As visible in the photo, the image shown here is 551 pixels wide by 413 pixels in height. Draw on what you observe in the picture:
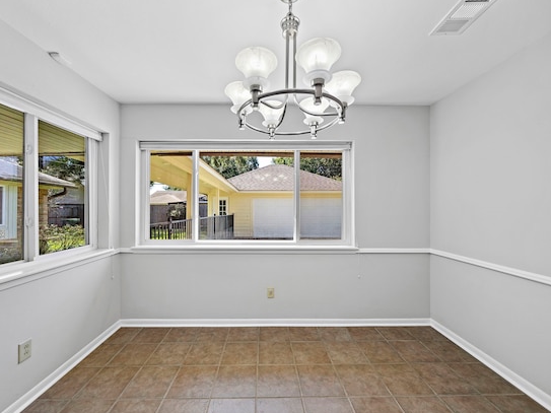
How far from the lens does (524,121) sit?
210 cm

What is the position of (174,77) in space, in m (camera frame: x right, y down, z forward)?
(-0.86, -1.09, 2.46)

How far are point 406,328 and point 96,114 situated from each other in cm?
368

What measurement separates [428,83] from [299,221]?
70.6 inches

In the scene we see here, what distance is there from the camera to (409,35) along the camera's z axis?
6.29 ft

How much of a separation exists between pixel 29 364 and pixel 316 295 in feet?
7.86

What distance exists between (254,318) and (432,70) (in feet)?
9.22

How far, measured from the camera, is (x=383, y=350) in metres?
2.65

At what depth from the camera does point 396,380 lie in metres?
2.22

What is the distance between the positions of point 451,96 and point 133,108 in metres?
3.18

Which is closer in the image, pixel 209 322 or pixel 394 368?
pixel 394 368

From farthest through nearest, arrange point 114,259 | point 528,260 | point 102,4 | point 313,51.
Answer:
point 114,259 > point 528,260 > point 102,4 > point 313,51

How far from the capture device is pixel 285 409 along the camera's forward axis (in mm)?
1885

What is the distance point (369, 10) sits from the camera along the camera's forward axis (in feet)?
5.47

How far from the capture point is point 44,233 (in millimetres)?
2199

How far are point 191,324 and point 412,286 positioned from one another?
2379 millimetres

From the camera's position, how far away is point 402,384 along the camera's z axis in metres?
2.17

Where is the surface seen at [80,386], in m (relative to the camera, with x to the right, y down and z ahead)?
(-1.39, 1.28, 2.08)

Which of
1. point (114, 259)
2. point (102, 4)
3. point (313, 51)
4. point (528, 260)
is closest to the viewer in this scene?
point (313, 51)

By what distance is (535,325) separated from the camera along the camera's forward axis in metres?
2.04

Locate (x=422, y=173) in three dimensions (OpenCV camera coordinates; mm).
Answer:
(1558, -356, 3175)

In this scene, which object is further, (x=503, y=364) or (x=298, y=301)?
(x=298, y=301)

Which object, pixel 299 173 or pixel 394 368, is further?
pixel 299 173
